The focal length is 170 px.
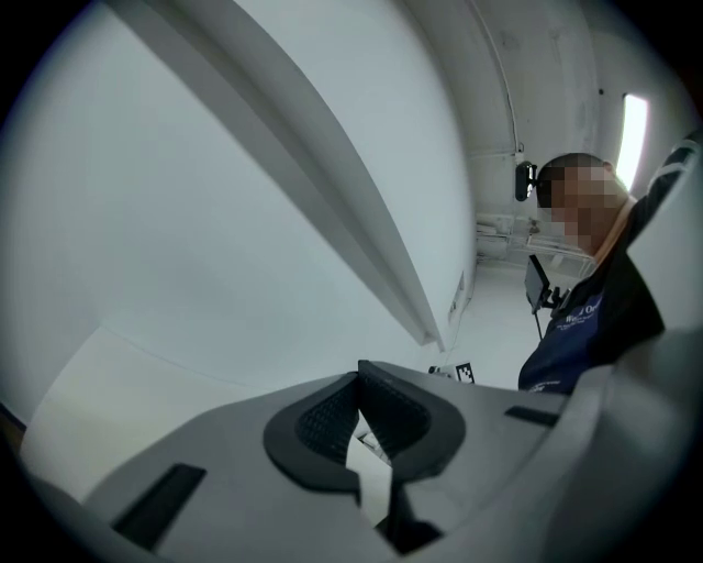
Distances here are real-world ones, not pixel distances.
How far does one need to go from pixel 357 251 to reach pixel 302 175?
334 millimetres

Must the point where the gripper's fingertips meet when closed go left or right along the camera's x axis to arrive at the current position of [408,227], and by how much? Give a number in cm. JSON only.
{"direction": "right", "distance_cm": 18.5}

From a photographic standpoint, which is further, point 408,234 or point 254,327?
point 408,234

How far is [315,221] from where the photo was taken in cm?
49.0

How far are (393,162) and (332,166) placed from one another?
0.192m

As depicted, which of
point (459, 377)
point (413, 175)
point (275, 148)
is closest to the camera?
point (459, 377)

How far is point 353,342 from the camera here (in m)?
0.751

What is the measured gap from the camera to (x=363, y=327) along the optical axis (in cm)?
77.9

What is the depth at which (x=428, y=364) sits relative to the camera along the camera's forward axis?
5.622 ft

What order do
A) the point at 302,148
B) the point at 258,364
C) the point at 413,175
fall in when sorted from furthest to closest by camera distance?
the point at 413,175, the point at 258,364, the point at 302,148

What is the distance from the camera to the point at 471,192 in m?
1.420

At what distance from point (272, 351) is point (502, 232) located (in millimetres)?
2630

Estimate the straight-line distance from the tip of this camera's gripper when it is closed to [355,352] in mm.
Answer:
743

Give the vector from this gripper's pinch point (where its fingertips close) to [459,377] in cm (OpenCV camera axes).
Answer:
(20.7, 14.7, 16.7)

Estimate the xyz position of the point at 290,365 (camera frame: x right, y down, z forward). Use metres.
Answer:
(-0.231, 0.309, 0.537)

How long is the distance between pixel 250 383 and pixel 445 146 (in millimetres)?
1460

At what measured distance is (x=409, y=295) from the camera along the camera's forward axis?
0.995m

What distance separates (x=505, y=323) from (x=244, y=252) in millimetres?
2712

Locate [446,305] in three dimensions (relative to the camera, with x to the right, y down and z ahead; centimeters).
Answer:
(77.0, 21.1, 127.8)

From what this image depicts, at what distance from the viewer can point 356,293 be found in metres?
0.690

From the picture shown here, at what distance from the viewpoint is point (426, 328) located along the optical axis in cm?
143.3

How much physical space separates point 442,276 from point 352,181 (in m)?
0.853

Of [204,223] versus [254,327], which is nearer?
[204,223]

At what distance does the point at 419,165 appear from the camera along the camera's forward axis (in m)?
0.558

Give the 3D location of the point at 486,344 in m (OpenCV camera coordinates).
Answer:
(1.683, 0.831, 1.716)

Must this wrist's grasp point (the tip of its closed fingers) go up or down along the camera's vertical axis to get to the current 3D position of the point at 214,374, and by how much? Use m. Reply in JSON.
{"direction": "down", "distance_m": 0.222}

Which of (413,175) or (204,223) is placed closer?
(204,223)
